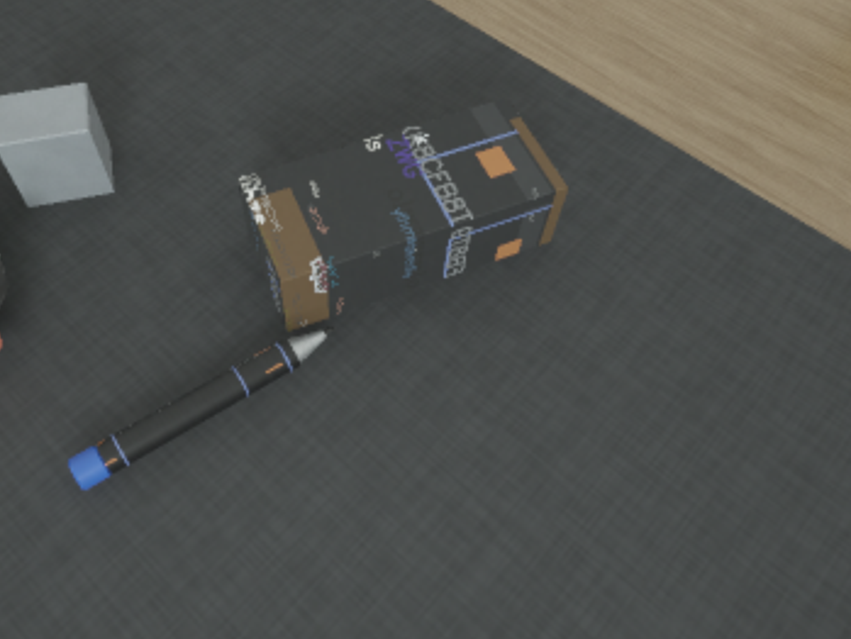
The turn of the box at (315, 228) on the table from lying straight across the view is 24 deg.
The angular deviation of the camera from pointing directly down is 30 deg.
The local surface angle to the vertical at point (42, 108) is 90 deg.
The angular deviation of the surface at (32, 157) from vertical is 0 deg.
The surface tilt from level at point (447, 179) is 0 deg.
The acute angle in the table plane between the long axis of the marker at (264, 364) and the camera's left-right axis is 36 deg.
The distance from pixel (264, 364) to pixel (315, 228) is 8 centimeters.
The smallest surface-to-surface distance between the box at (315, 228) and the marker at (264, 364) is 1 centimeter.
